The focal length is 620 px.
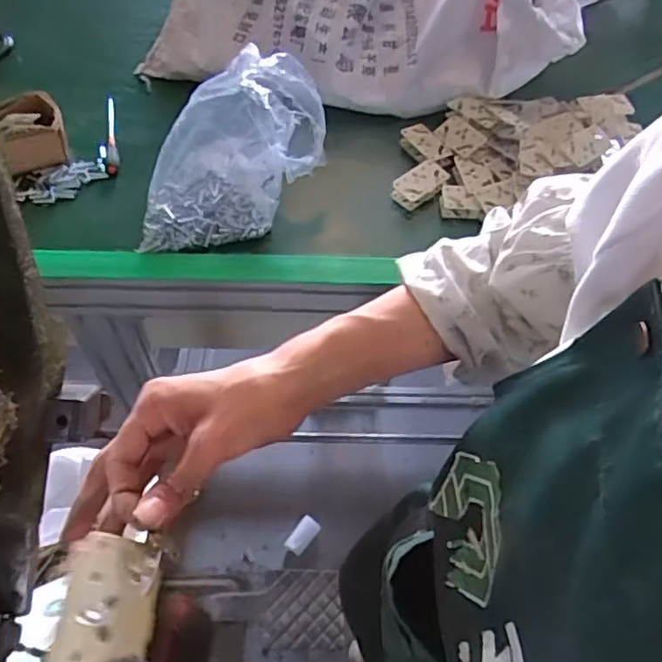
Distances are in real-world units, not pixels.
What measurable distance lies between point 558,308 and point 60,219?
2.151ft

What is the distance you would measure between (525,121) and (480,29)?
0.609 ft

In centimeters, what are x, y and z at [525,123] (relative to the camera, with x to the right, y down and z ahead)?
(27.7, -29.7, 86.3)

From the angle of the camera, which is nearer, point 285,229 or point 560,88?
point 285,229

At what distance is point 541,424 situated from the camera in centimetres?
28.9

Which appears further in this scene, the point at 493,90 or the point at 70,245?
the point at 493,90

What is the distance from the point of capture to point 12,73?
3.304ft

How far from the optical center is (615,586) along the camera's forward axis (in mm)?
215

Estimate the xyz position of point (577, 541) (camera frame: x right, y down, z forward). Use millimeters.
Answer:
(94, 80, 240)

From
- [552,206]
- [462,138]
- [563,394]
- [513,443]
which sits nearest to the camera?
[563,394]

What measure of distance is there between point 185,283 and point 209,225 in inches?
3.20

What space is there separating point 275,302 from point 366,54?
41.8cm

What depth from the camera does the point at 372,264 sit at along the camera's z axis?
75.0cm

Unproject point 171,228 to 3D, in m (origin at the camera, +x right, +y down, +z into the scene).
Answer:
(-0.198, -0.129, 0.759)

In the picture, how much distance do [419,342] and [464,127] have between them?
0.551m

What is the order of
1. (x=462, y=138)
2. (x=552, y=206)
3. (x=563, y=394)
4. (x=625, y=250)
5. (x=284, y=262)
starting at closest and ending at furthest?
(x=625, y=250) < (x=563, y=394) < (x=552, y=206) < (x=284, y=262) < (x=462, y=138)

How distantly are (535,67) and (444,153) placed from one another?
21.4 cm

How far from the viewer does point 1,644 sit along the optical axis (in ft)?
0.907

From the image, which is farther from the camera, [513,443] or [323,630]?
[323,630]

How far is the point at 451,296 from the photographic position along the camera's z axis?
40.0cm

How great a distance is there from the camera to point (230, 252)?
0.760 meters

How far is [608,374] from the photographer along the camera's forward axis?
24.7cm

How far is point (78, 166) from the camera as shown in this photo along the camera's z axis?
0.848 m
